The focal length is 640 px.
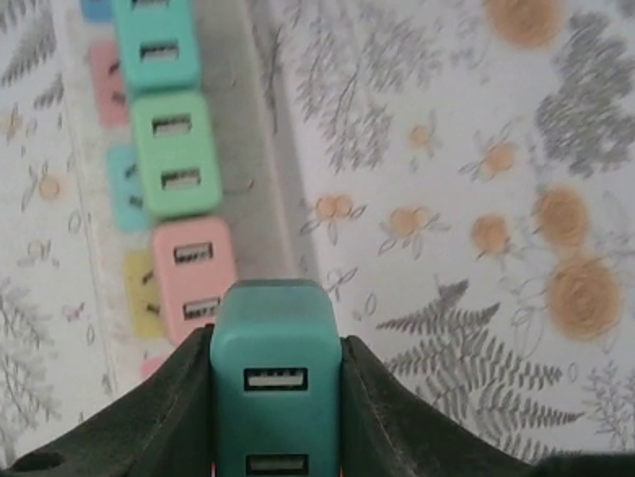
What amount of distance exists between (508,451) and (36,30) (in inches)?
11.23

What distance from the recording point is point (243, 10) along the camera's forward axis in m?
0.265

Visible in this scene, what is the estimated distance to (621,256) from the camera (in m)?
0.326

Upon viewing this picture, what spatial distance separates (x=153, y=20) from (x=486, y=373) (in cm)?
21.0

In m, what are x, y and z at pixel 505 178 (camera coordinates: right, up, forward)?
(0.091, 0.029, 0.317)

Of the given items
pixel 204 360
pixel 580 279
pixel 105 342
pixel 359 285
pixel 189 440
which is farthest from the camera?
pixel 580 279

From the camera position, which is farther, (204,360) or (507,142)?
(507,142)

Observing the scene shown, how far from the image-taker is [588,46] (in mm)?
337

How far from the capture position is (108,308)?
0.238 metres

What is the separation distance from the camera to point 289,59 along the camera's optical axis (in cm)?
29.9

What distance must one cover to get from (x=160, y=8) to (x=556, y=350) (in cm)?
23.4

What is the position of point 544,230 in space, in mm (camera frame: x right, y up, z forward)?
(110, 4, 318)

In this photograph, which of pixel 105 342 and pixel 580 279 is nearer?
pixel 105 342

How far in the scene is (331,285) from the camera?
290mm

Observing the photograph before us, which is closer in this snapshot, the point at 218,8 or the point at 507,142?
the point at 218,8

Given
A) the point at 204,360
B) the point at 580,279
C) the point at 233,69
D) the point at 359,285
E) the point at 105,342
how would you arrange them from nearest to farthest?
the point at 204,360 < the point at 105,342 < the point at 233,69 < the point at 359,285 < the point at 580,279

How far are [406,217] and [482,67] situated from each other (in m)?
0.086

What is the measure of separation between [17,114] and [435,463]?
25.2cm

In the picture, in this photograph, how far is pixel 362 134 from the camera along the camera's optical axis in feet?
0.992

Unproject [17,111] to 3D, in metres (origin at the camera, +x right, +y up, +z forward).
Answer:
(-0.128, 0.054, 0.268)

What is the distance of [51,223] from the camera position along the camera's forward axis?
26.5 centimetres

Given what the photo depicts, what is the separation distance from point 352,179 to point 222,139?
0.229ft

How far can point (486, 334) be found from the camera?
30.4 cm
